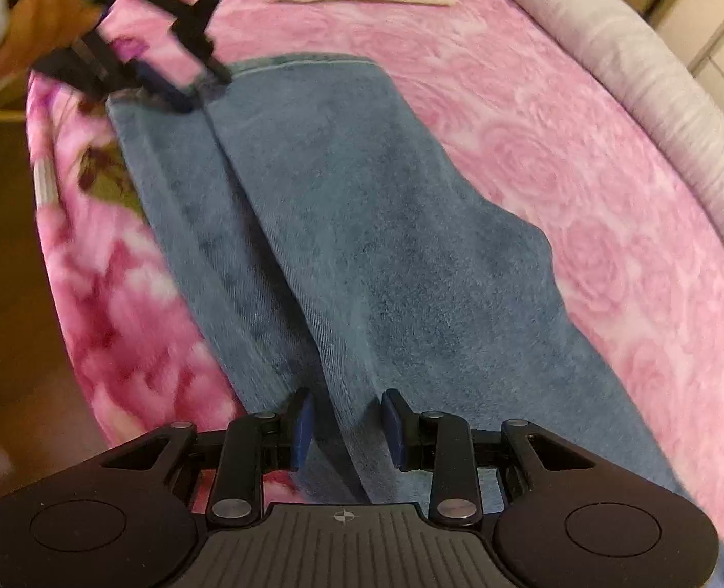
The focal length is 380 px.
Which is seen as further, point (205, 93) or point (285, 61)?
point (285, 61)

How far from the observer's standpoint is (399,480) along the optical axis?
5.46 inches

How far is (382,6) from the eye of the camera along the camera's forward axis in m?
0.353

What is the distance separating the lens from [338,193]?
0.181 metres

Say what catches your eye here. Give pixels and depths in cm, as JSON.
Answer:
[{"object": "blue-grey towel", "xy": [355, 240], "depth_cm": 17.3}, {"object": "pink floral blanket", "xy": [524, 122], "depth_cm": 32.2}]

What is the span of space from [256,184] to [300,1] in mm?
281

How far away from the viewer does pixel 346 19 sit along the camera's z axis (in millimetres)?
306

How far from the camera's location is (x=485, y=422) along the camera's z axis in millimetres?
156

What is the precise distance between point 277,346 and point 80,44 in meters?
0.203

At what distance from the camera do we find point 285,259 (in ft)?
0.513

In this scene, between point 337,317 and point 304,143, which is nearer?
point 337,317

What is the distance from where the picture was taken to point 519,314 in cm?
19.4

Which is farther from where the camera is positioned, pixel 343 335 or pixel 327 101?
pixel 327 101

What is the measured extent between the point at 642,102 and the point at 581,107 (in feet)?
0.696

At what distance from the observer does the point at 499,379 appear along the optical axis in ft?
0.547

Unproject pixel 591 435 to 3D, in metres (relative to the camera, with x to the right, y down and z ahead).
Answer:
(0.124, 0.074, 0.167)

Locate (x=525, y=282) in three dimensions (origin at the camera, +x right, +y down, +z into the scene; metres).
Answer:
(0.096, -0.007, 0.210)

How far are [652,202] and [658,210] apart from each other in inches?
0.52
